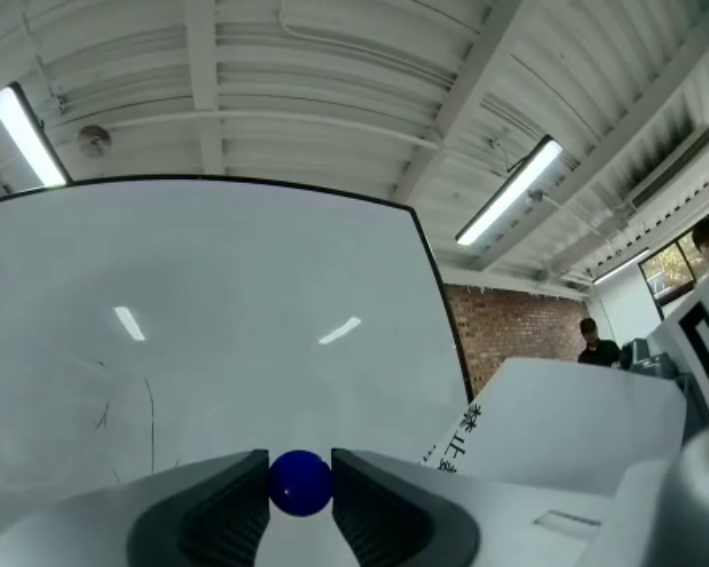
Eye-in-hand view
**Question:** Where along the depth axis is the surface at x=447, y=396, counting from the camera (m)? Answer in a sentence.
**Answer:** It's roughly 0.44 meters from the lens.

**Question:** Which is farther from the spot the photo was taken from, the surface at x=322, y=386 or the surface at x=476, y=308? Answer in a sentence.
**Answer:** That's the surface at x=476, y=308.

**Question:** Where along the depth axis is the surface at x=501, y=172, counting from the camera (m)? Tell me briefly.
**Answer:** 1.88 meters.

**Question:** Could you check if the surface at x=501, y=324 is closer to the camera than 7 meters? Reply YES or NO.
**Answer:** YES

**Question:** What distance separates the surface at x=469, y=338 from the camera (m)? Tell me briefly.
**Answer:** Roughly 2.87 meters.

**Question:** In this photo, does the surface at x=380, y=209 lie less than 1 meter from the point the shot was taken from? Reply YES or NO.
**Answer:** YES

